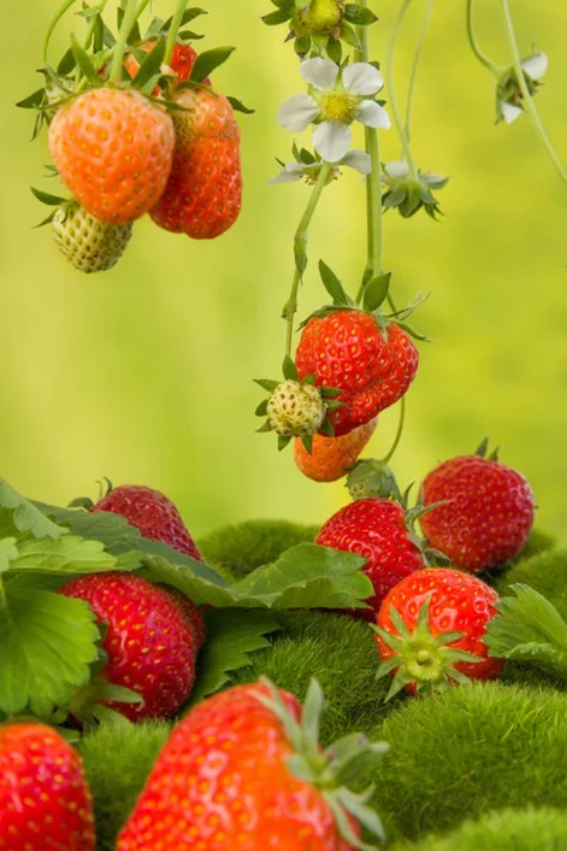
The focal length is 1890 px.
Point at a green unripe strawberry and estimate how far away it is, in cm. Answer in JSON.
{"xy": [88, 238], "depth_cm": 49.0}
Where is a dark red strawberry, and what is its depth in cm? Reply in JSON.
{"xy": [142, 641], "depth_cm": 46.9}
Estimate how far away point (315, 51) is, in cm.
52.0
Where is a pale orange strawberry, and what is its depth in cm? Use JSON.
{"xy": [114, 152], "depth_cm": 44.7}
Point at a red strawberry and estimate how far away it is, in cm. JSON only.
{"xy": [201, 168], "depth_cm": 48.0}
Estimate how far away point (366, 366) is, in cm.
52.3
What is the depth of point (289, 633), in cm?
51.3
